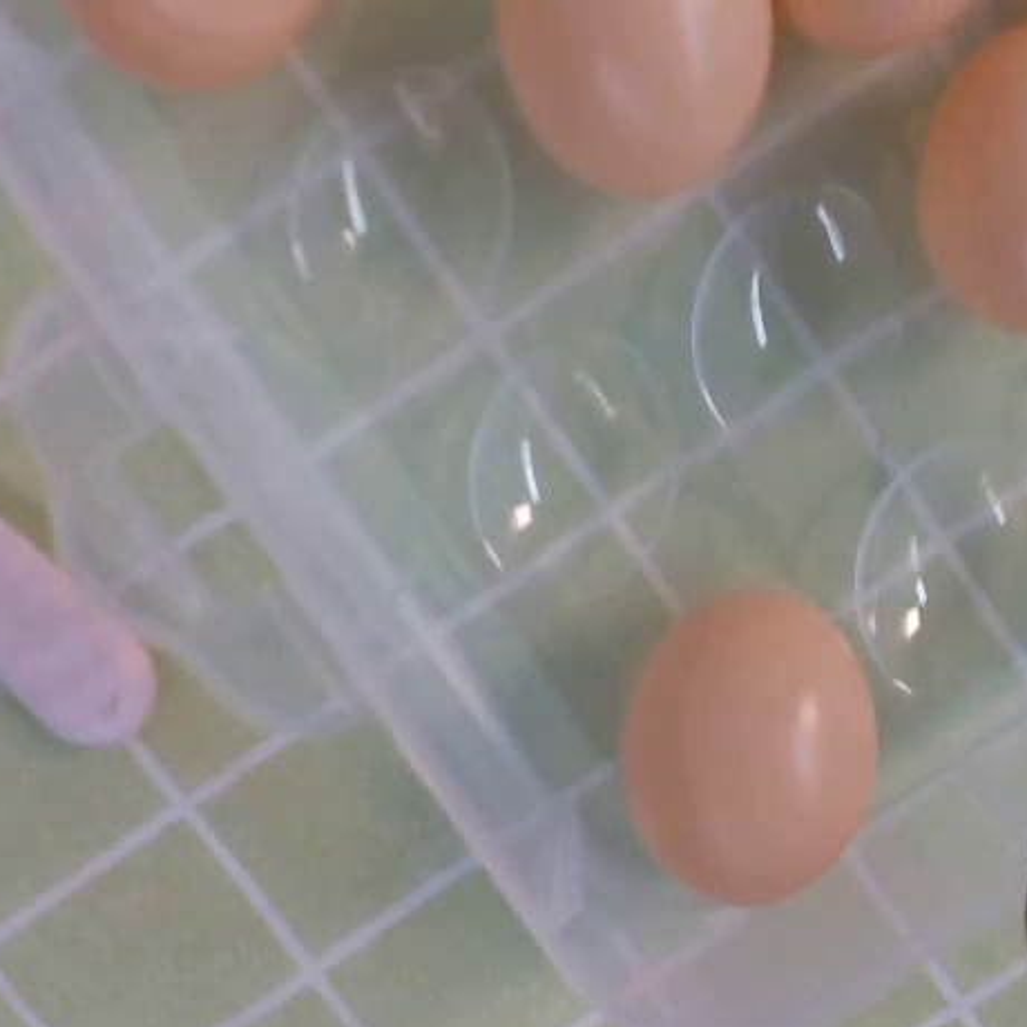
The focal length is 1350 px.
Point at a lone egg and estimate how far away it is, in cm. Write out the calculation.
Position in the image: (749, 744)
Opposite edges: (747, 590), (747, 905)
Size in the image = 905 - 590 = 315 px
Real size: about 5.2 cm
Depth = focal length * real size / size in the image = 1350 * 5.2 / 315 = 22.3 cm
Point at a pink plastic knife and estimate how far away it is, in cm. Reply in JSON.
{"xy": [27, 628], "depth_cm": 24.3}
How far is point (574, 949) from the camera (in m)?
0.263
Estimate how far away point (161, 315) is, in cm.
24.7
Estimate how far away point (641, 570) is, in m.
0.255
